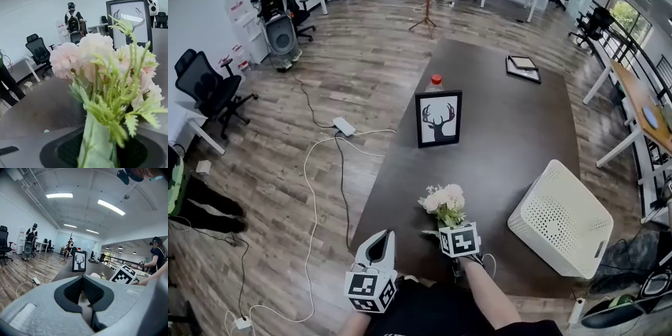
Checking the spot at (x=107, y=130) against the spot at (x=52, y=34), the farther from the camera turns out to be the spot at (x=52, y=34).
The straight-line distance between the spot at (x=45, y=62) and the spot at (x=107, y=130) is 252.9 centimetres.
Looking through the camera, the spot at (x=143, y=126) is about 10.0 centimetres away.
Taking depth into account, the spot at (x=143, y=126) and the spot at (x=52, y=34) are 360.1 centimetres apart.
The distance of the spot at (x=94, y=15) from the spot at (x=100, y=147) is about 479.1 centimetres.
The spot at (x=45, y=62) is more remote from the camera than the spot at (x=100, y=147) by 222.0 centimetres.
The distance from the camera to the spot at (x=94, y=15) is 350.7 centimetres.
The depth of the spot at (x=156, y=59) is 19.2 centimetres.
